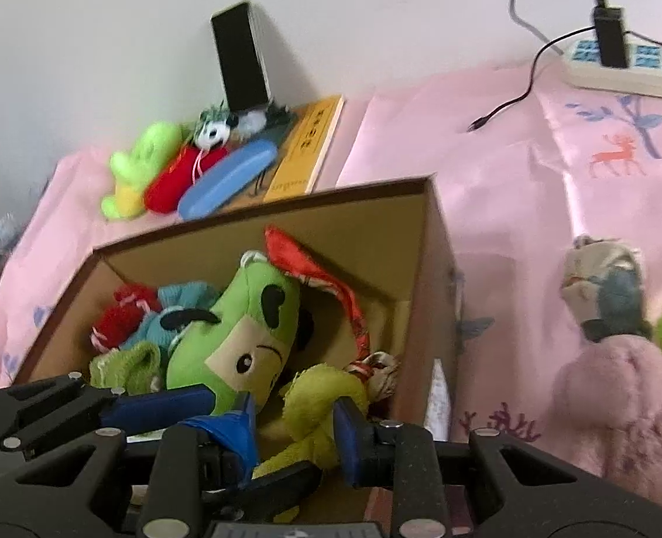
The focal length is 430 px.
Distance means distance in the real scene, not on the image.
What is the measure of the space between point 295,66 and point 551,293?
19.67 inches

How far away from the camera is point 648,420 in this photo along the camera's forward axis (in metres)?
0.16

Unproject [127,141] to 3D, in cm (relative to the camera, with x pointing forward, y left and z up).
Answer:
(75.7, 38.9, 25.4)

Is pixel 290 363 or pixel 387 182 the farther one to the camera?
pixel 290 363

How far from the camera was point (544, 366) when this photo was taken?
0.812ft

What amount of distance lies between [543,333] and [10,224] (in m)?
1.01

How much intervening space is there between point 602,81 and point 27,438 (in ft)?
1.94

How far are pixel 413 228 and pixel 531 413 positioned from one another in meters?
0.14

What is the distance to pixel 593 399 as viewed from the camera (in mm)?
181

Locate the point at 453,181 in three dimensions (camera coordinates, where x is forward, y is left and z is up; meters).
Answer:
(0.407, -0.120, 0.086)

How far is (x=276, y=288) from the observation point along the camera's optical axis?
0.28 meters

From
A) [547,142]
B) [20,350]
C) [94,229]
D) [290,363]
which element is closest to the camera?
[290,363]

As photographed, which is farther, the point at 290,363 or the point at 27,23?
the point at 27,23

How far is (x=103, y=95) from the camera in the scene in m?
0.68

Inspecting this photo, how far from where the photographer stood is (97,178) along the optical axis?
72.2 cm

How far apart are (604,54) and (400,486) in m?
0.52

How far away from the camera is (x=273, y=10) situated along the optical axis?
53.9cm

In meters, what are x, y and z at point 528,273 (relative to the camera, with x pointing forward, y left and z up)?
(0.301, -0.147, -0.002)

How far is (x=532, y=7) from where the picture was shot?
45.4cm

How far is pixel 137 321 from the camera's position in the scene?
12.86 inches

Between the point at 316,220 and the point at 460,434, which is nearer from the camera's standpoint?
the point at 460,434

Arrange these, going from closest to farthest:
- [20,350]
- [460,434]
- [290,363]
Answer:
[460,434] → [290,363] → [20,350]

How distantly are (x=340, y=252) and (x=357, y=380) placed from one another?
0.319 ft
